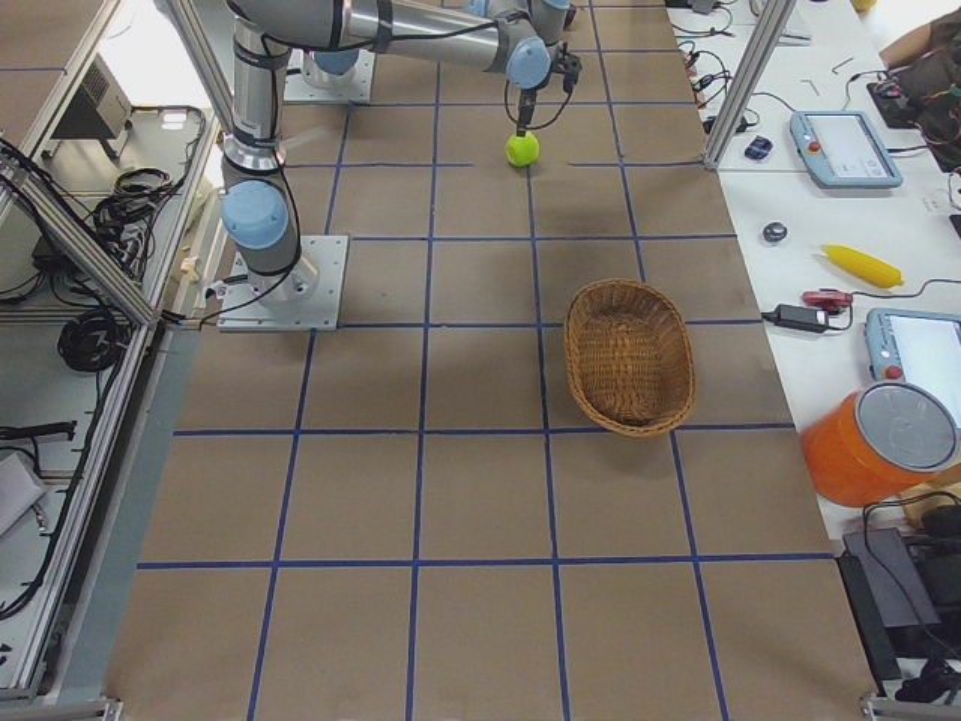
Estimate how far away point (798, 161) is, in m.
1.51
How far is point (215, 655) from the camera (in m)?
0.88
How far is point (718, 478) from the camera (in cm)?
101.1
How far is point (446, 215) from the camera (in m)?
1.34
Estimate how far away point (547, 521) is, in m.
0.97
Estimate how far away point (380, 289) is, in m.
1.23
